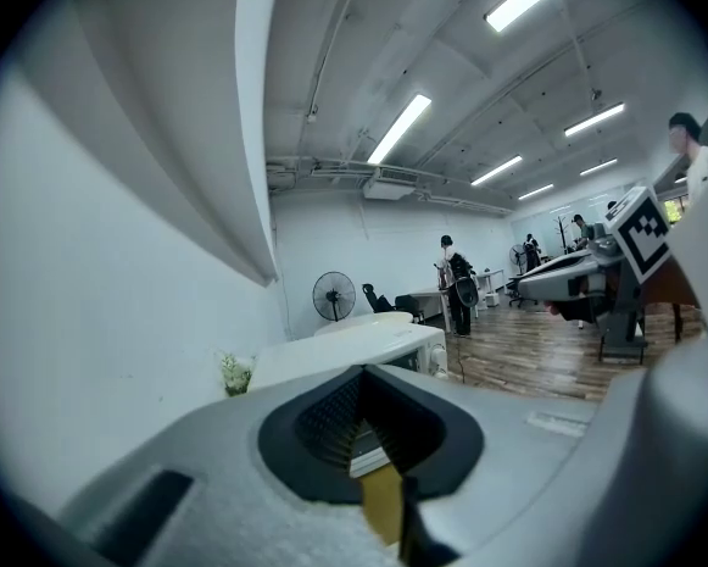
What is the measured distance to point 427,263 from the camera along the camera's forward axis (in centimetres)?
378.2

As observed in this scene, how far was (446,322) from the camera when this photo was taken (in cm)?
318.4

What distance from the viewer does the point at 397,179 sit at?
2971 mm

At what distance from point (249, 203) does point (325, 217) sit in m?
2.860

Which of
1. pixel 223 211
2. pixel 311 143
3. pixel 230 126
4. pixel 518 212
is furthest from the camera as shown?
pixel 518 212

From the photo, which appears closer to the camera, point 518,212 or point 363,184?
point 363,184

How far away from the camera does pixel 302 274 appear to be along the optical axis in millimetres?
2974

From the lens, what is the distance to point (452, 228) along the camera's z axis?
4.221 m

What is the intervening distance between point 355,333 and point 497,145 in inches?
174.77

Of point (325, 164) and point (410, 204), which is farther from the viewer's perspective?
point (410, 204)

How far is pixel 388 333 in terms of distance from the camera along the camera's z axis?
0.463 m

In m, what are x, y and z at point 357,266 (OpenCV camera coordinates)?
(0.066, -0.309, 3.301)

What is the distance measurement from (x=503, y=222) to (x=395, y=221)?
460.4 centimetres

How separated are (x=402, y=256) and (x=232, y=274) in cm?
329.5

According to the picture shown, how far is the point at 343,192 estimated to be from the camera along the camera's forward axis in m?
3.402

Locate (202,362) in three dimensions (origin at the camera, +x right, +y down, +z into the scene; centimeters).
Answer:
(-35.1, 18.7, 34.3)

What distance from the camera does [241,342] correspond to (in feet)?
2.339

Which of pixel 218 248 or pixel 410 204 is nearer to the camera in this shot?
pixel 218 248

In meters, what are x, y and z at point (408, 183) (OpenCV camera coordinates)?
(1.020, -1.868, 3.089)

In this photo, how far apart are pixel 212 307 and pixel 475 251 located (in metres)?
5.475

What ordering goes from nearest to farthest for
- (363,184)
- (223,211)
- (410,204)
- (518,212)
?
(223,211) < (363,184) < (410,204) < (518,212)

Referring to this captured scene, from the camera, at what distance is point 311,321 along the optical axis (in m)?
2.901

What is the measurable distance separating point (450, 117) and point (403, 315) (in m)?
2.883
